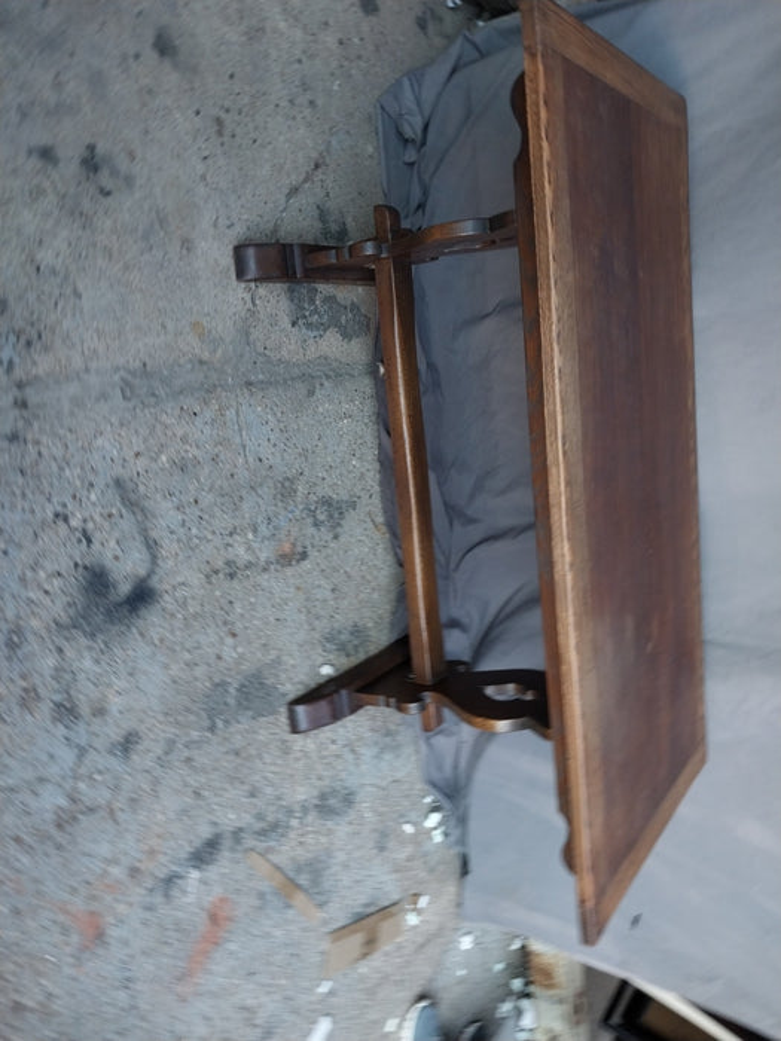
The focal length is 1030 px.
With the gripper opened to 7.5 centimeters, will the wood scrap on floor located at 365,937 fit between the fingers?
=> yep
